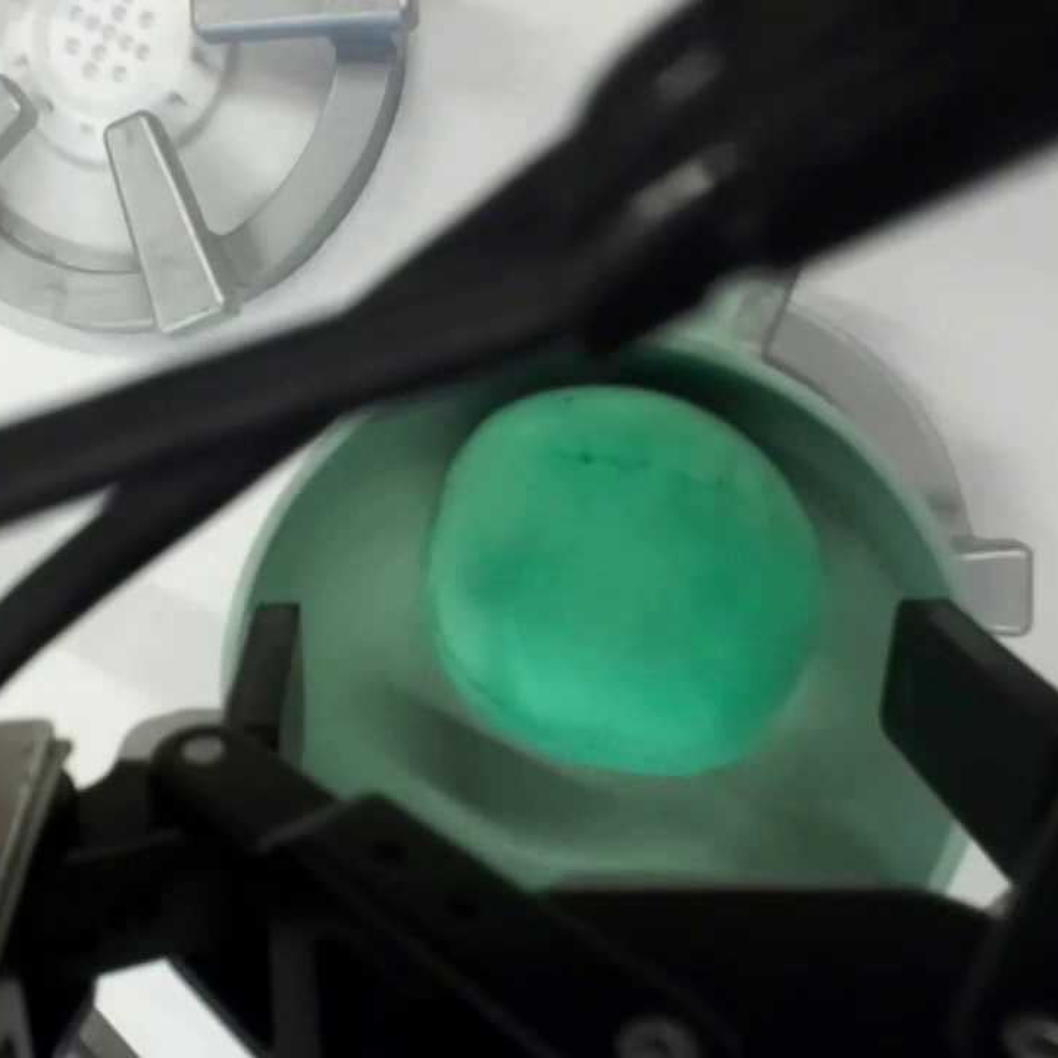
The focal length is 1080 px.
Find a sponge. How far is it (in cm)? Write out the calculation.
Pixel: (620, 570)
Endpoints: (426, 551), (817, 607)
Size in the image = sqrt((817 - 426)^2 + (607 - 551)^2) = 395 px
Physical size ≈ 5.9 cm
Distance from the camera = focal length * physical size / size in the image = 1080 * 5.9 / 395 = 16.1 cm
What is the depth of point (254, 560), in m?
0.182
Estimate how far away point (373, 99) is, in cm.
23.5
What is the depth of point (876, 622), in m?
0.179
